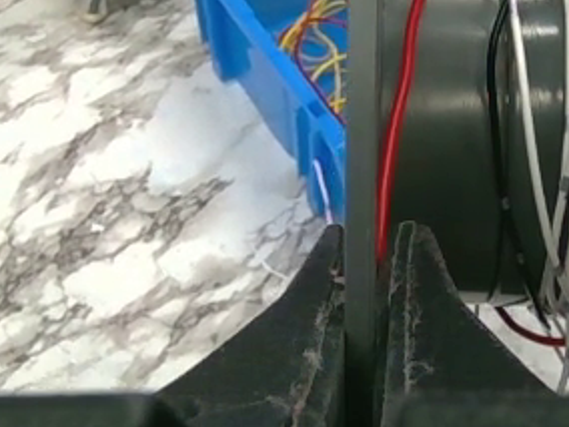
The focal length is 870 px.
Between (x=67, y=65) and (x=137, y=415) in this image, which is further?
(x=67, y=65)

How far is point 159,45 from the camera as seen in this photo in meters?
0.67

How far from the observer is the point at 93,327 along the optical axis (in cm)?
55.8

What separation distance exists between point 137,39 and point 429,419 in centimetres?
66.8

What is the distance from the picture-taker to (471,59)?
15.4cm

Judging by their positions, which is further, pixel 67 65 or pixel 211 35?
pixel 67 65

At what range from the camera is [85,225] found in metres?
0.59

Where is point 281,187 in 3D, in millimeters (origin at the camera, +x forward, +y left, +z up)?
(604, 0, 19)

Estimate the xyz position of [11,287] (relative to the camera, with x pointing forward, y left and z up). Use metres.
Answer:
(0.575, 0.166, -0.044)

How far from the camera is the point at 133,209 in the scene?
0.60 m

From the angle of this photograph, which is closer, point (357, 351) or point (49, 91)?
point (357, 351)

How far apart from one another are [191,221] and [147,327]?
77 mm

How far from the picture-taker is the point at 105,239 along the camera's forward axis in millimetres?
589

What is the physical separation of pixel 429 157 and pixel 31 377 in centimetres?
43.7

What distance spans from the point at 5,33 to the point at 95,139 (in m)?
0.13

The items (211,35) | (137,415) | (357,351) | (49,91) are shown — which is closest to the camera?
(137,415)

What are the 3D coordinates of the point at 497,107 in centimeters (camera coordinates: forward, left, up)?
(15.3, -3.9, 1.9)

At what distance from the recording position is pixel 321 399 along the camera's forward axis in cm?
7.9

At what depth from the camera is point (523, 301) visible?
170 mm

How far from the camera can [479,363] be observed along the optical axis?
8.6cm

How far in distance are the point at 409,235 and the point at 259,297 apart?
0.43m

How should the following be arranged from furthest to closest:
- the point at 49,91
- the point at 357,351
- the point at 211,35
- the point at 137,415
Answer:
the point at 49,91 → the point at 211,35 → the point at 357,351 → the point at 137,415

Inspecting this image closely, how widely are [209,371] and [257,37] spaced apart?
1.502ft
